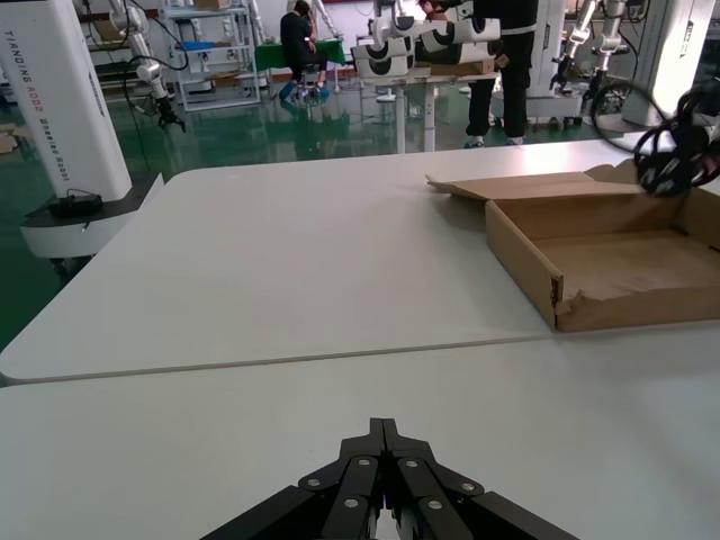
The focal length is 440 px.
(1) Now find how far the surface at (276, 97) is from the empty box at pixel (608, 259).
Solution: ~17.1ft
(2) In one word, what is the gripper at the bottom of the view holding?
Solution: Nothing
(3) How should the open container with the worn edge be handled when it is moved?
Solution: Gently, supporting it from underneath
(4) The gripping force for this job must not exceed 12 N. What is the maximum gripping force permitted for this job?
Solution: 12 N
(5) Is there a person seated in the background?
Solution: Yes, one is seated.
(6) Does the gap between the lens and the empty box at pixel (608, 259) exceed 0.6ft?
Solution: yes
